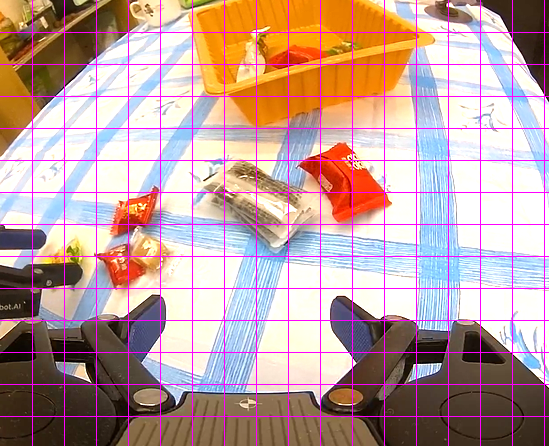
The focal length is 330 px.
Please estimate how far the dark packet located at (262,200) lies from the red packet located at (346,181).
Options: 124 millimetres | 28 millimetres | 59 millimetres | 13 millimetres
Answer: 59 millimetres
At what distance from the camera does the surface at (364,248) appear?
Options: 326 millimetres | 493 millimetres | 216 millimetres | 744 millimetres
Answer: 216 millimetres
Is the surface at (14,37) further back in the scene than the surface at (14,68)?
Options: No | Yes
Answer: Yes
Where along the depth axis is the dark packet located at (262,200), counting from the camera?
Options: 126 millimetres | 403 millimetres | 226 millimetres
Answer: 226 millimetres
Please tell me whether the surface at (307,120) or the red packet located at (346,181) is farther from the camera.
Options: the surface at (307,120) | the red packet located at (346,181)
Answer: the surface at (307,120)
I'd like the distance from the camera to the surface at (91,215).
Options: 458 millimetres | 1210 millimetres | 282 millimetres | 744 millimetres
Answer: 282 millimetres
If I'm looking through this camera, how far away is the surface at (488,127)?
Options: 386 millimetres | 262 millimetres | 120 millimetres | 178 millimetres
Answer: 262 millimetres
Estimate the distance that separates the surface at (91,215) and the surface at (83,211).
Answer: 15 millimetres
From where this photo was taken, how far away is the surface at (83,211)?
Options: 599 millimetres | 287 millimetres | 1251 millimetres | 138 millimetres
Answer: 287 millimetres
